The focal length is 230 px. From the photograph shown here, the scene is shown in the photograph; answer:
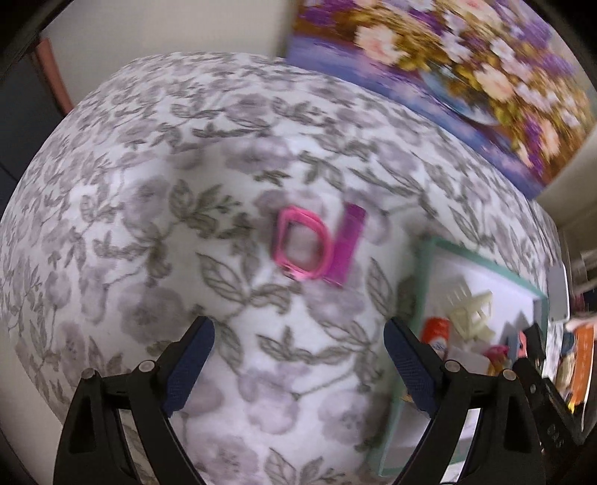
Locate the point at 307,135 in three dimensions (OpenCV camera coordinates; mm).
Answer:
(12, -142, 244)

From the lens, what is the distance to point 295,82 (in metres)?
0.293

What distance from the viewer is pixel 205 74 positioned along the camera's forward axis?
0.951 ft

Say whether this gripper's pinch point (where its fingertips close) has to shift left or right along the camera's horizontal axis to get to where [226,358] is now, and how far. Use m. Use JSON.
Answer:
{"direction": "left", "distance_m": 0.059}

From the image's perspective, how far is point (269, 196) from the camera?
0.219 m

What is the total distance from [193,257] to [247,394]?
128 mm

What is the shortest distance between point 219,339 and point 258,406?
6.6cm

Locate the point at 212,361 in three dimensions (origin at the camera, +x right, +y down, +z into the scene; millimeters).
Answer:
(-71, 87, 167)

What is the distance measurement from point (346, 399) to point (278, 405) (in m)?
0.058

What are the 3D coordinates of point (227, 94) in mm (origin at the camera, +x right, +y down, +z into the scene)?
(-105, -243, 270)

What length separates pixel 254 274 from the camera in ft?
0.638

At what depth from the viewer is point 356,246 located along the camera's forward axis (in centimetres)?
21.2

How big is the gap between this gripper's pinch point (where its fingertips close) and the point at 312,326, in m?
0.062

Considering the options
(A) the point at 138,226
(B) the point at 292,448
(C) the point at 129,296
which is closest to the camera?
(B) the point at 292,448

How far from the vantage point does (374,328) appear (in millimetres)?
190

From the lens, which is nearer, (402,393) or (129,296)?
(402,393)

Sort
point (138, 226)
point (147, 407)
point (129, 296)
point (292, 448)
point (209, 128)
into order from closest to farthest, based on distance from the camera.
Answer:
point (147, 407), point (292, 448), point (129, 296), point (138, 226), point (209, 128)

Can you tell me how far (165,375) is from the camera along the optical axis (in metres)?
0.065

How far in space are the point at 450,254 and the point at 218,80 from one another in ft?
1.390

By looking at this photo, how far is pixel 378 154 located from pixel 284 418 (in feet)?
0.971

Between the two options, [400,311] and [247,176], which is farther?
[247,176]

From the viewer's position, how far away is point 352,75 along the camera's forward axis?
298mm

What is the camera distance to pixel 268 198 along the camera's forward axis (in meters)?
0.219

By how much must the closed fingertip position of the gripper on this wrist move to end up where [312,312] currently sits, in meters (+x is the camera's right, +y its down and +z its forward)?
(0.013, 0.013, 0.059)

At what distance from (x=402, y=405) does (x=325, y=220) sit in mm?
196

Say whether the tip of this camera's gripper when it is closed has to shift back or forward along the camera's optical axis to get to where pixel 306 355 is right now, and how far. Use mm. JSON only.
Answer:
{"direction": "forward", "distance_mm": 47}
